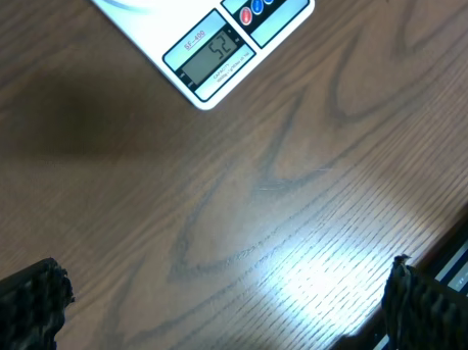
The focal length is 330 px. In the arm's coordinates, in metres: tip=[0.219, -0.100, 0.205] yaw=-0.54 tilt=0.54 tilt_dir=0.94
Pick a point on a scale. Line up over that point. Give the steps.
Scale: pixel (207, 28)
Spot straight below the gripper: (214, 221)
Error right in the picture ≈ -0.010 m
Error up in the picture ≈ 0.174 m
Picture right, in the arm's axes = (cos(yaw), sin(yaw)) = (cos(-0.54), sin(-0.54)) = (0.858, -0.514)
Picture up, in the arm's axes = (-sin(yaw), cos(yaw)) = (0.514, 0.858)
Move = error right × picture right + error up × picture up = -0.010 × (0.858, -0.514) + 0.174 × (0.514, 0.858) = (0.081, 0.154) m
New position = tip + move = (0.219, -0.100) + (0.081, 0.154) = (0.300, 0.054) m
Length of the move = √(0.081² + 0.154²) = 0.174 m
Lined up to begin with (within 0.02 m)? 0.174 ≥ 0.02, so no
